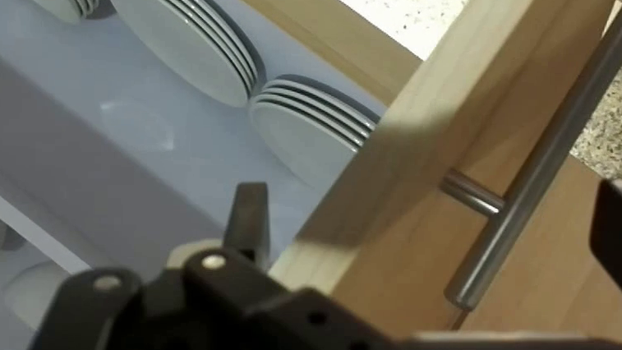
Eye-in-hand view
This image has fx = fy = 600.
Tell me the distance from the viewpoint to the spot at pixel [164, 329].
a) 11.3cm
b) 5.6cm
a) 11.3cm
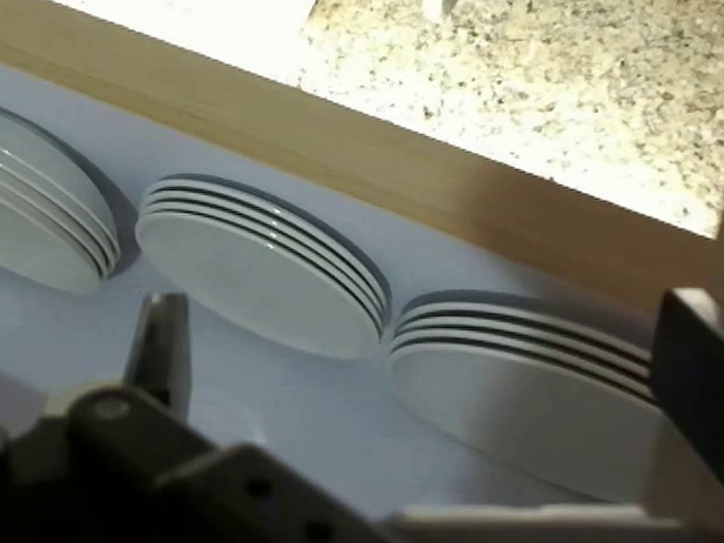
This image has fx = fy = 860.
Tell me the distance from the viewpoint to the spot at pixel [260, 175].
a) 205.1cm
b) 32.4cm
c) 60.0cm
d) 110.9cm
c) 60.0cm
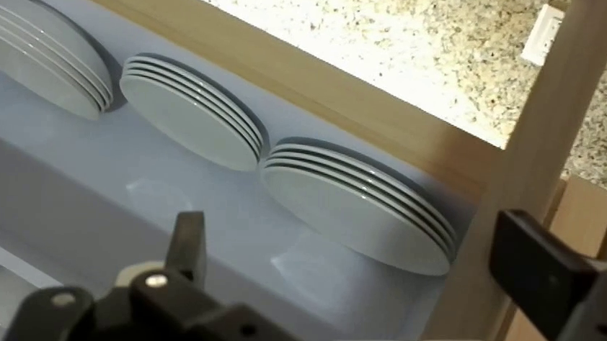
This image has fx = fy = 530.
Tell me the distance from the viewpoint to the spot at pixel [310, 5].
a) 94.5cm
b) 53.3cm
a) 94.5cm
